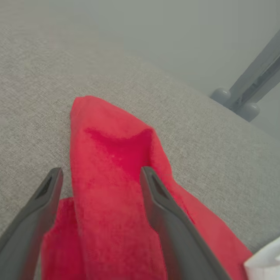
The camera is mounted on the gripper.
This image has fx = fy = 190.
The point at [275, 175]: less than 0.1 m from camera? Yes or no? No
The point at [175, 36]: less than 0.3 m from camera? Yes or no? No
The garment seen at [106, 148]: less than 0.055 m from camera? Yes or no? No
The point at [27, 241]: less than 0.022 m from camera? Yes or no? No
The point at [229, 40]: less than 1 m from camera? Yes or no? Yes
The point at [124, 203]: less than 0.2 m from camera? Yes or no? Yes
